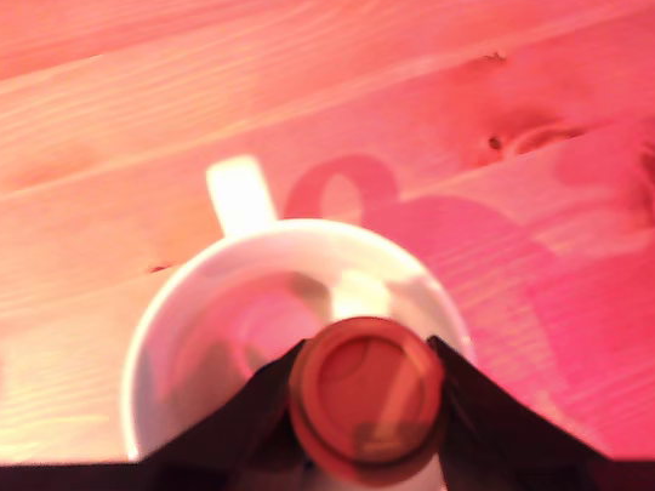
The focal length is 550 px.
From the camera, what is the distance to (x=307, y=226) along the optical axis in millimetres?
134

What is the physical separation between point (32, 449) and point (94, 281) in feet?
0.202

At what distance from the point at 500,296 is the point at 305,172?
9.3cm

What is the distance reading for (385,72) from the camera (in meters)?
0.231

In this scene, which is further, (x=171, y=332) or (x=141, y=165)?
(x=141, y=165)

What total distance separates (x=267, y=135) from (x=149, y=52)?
0.197ft

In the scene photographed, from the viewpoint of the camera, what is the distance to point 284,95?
8.96 inches

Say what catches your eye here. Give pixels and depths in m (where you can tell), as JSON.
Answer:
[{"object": "Moomin coffee cup", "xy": [198, 340]}, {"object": "brown coffee capsule", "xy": [366, 397], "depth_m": 0.098}]

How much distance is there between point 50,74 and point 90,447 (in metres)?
0.146

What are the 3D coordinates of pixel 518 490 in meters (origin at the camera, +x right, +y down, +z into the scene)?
(0.024, 0.031, 0.070)

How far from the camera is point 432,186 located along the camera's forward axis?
0.223m

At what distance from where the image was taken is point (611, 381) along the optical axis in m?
0.212

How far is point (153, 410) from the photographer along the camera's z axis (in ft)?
0.433

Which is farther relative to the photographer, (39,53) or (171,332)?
(39,53)

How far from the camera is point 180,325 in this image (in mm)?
147

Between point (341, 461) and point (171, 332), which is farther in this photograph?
point (171, 332)

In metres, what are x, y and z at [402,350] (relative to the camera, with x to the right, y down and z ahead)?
(0.014, 0.020, 0.103)

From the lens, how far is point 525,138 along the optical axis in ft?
0.750
